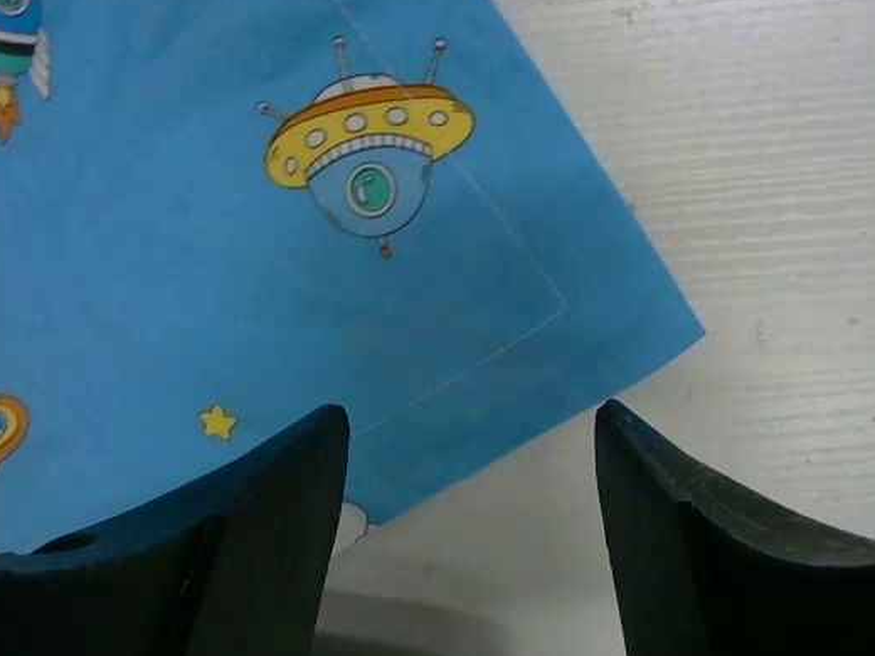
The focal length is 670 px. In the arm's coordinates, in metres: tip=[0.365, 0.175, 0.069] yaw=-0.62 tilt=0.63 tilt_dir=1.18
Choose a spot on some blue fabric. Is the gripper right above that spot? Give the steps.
Blue fabric: pixel (189, 268)
Going straight down, the gripper lands at: (497, 367)
Gap right in the image ≈ -0.088 m
Gap up in the image ≈ 0.028 m
Image right, in the arm's axes = (cos(yaw), sin(yaw)) = (cos(-0.62), sin(-0.62)) = (0.814, -0.581)
Image up, in the arm's axes = (-sin(yaw), cos(yaw)) = (0.581, 0.814)
Move = gap right × image right + gap up × image up = -0.088 × (0.814, -0.581) + 0.028 × (0.581, 0.814) = (-0.055, 0.074) m
New position = tip + move = (0.365, 0.175) + (-0.055, 0.074) = (0.310, 0.249) m
Length of the move = √((-0.055)² + 0.074²) = 0.092 m
Lined up (within 0.02 m)? 0.092 ≥ 0.02, so no
